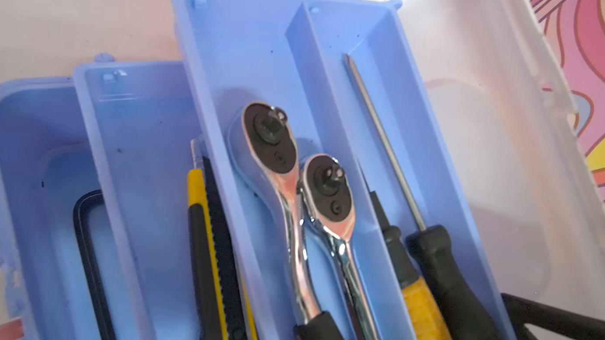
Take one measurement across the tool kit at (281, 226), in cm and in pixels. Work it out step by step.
Real size ≈ 28.2 cm
Edges: (5, 273), (587, 175)
Size in the image = sqrt((587 - 5)^2 + (273 - 175)^2) = 590 px
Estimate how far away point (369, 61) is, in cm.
17.7
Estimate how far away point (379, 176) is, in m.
0.160
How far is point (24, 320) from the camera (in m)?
0.130
